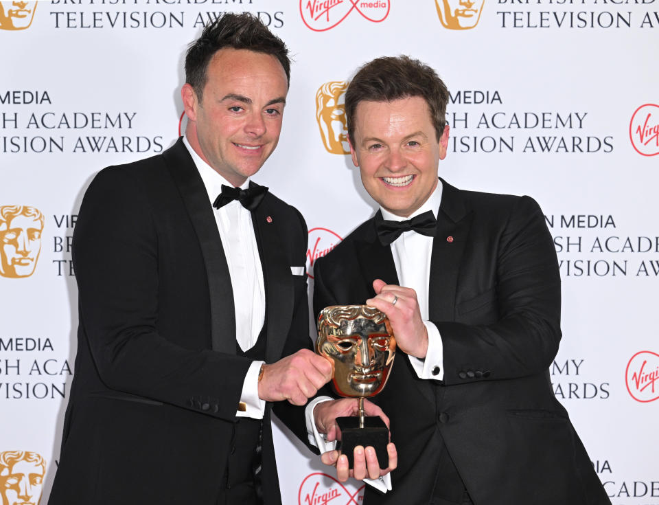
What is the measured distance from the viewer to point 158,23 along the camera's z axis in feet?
10.5

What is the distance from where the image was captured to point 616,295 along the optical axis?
3.23 m

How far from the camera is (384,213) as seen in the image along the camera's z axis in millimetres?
2510

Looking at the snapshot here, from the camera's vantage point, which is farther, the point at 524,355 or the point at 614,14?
the point at 614,14

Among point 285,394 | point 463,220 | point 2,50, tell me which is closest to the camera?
point 285,394

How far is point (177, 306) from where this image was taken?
2172 millimetres

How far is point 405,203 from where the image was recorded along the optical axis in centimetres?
235

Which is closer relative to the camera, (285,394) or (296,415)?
(285,394)

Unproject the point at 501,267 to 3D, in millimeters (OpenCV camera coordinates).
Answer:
(568, 50, 2273)

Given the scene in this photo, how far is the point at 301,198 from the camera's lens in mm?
3264

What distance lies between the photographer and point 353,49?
10.5 ft

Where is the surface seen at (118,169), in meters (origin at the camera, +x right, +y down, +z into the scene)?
(-0.67, -0.26, 2.18)

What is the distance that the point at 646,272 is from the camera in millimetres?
3225

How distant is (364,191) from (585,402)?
1441 mm

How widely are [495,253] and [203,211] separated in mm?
974

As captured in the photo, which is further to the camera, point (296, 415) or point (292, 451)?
point (292, 451)

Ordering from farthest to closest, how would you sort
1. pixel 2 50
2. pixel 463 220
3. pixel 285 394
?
1. pixel 2 50
2. pixel 463 220
3. pixel 285 394

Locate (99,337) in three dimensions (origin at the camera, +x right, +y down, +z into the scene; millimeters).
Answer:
(-694, 255, 2080)

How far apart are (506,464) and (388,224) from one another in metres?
0.86

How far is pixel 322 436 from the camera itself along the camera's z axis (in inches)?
95.7

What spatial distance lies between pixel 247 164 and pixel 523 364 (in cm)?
113

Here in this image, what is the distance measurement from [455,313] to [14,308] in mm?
2109

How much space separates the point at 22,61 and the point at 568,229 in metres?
2.66
